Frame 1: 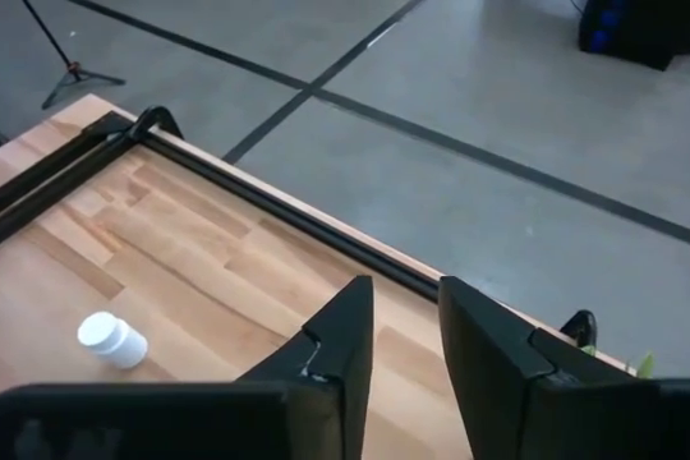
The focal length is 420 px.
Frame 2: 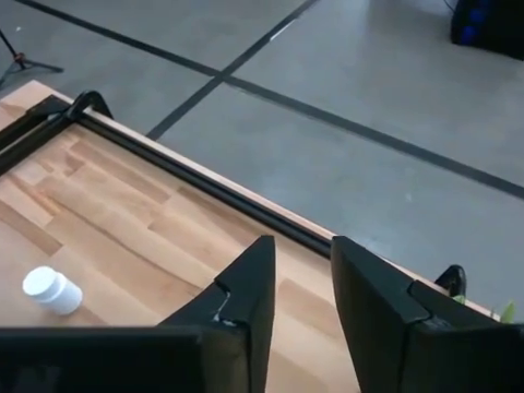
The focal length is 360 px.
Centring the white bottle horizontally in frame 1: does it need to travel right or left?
right
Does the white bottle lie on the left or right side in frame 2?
left
